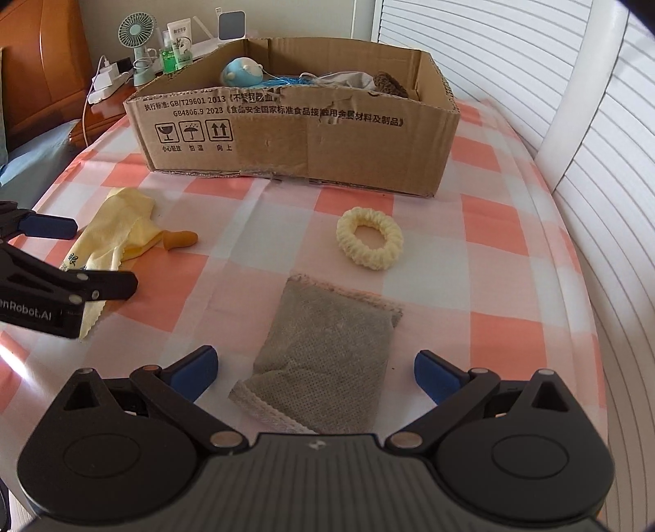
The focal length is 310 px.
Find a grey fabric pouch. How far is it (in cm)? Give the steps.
Pixel: (327, 361)
Edge pixels: (263, 345), (383, 380)
Size in pixels = sqrt((383 - 263)^2 + (380 - 345)^2) = 125 px
Actual size: about 6.2 cm
Distance = focal length * actual size / size in pixels = 310 * 6.2 / 125 = 15.4 cm
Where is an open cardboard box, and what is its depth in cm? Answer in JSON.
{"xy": [294, 143], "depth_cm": 20.0}
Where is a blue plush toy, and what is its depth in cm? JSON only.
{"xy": [241, 71], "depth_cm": 26.6}
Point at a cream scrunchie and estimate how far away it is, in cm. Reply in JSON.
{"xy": [371, 243], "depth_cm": 19.5}
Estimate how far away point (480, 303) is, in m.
0.172
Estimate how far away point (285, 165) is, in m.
0.217
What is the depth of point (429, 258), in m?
0.192
